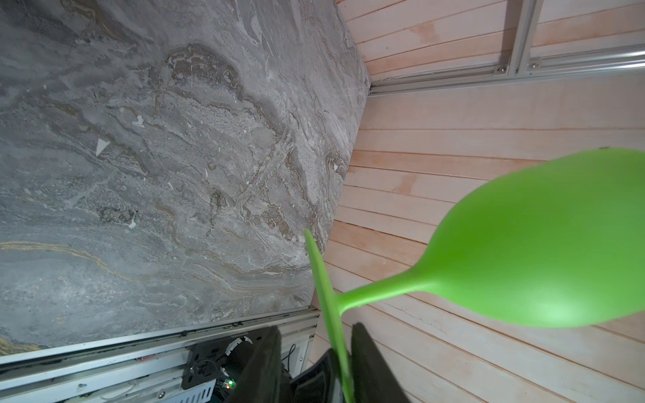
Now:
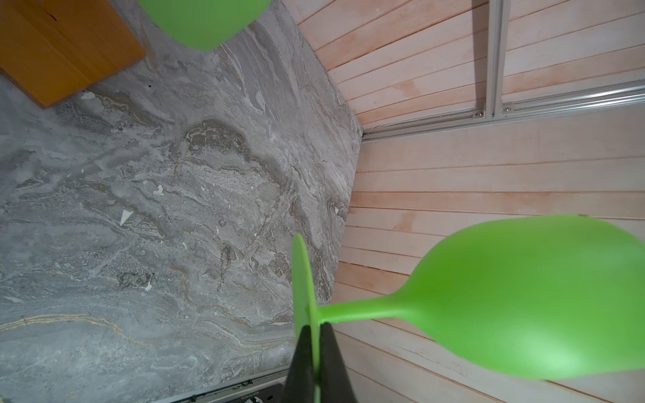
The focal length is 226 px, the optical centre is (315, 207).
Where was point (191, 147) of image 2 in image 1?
[175, 75]
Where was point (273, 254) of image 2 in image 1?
[266, 205]
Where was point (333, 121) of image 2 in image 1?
[338, 66]
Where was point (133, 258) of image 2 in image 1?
[113, 193]
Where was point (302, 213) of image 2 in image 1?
[298, 165]
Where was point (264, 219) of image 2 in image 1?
[257, 167]
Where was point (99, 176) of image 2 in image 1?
[66, 95]
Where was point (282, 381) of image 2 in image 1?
[271, 325]
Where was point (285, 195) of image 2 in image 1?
[280, 144]
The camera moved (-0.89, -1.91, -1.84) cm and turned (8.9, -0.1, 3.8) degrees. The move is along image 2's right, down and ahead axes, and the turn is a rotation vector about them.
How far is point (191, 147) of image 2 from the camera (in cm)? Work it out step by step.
In image 1: (175, 75)
Lens distortion: small, but non-square pixels can throw off triangulation
Depth ≈ 34.5 cm
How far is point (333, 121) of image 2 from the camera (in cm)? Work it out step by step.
In image 1: (338, 66)
Lens distortion: small, but non-square pixels can throw off triangulation
Depth ≈ 65.1 cm
